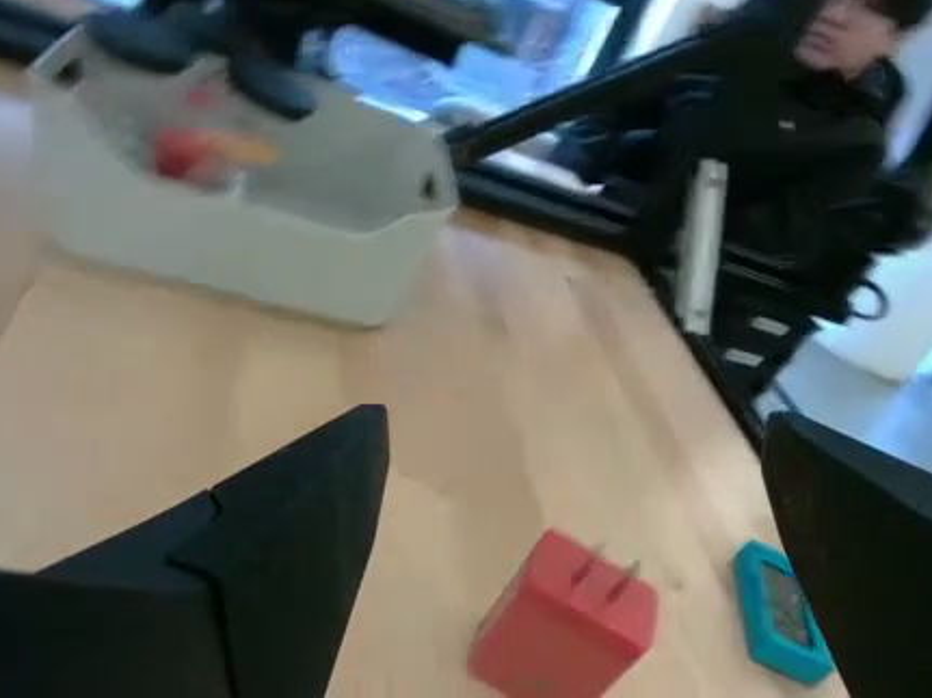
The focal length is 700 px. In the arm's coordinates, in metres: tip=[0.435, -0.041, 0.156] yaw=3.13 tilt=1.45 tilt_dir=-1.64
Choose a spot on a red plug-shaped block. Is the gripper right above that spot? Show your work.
Red plug-shaped block: pixel (567, 632)
Spot straight below the gripper: below the image
Offset right in the image ~ 0.061 m
Offset up in the image ~ 0.066 m
Image right, in the arm's axes = (cos(yaw), sin(yaw)) = (cos(3.13), sin(3.13)) = (-1.000, 0.012)
Image up, in the arm's axes = (-sin(yaw), cos(yaw)) = (-0.012, -1.000)
Move = offset right * image right + offset up * image up = 0.061 * (-1.000, 0.012) + 0.066 * (-0.012, -1.000) = (-0.062, -0.065) m
Goal = tip + move = (0.435, -0.041) + (-0.062, -0.065) = (0.373, -0.106) m
Distance to move = sqrt((-0.062)**2 + (-0.065)**2) = 0.090 m
Lined up (within 0.02 m)? 0.090 >= 0.02, so no
